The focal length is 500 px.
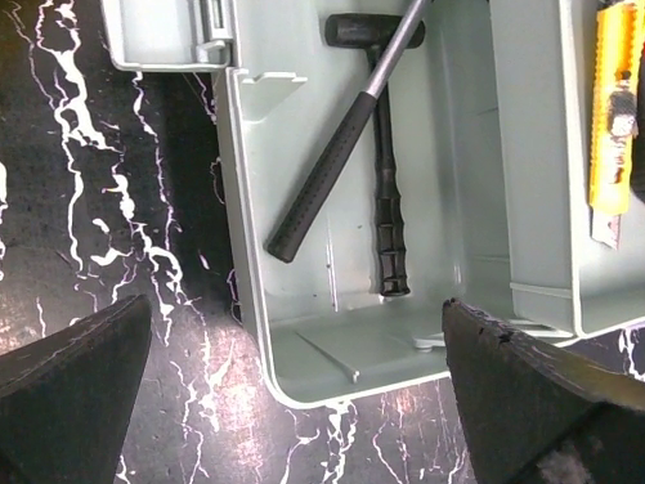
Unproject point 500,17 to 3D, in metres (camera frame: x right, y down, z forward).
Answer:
(0.092, -0.116, 0.263)

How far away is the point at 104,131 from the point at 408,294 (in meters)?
0.243

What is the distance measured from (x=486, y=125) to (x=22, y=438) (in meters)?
0.357

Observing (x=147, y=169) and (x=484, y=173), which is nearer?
(x=147, y=169)

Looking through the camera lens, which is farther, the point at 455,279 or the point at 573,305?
the point at 455,279

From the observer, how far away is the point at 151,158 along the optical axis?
0.320 meters

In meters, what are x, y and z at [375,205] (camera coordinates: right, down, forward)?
(0.039, -0.027, 0.376)

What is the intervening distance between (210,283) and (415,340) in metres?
0.139

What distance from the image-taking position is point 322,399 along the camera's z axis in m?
0.248

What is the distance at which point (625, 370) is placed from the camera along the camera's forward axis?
489mm

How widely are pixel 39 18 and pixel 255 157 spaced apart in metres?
0.155

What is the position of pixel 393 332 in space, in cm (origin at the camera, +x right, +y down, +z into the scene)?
(4.7, 6.0, 33.5)

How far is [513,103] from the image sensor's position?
26.1cm

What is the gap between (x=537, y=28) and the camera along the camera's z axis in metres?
0.242

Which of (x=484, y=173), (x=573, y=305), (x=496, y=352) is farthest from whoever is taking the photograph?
(x=484, y=173)

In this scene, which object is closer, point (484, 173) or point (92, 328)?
point (92, 328)

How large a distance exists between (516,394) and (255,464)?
0.295 metres

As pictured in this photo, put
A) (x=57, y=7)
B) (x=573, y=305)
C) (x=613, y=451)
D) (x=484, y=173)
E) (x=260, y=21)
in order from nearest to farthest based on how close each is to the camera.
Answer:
(x=613, y=451) → (x=573, y=305) → (x=57, y=7) → (x=260, y=21) → (x=484, y=173)

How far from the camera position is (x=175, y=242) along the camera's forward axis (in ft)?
1.073

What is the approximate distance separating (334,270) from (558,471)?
285mm

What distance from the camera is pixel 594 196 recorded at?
0.286 m

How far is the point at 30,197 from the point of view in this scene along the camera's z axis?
0.293 meters

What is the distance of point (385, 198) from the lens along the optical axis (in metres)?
0.366
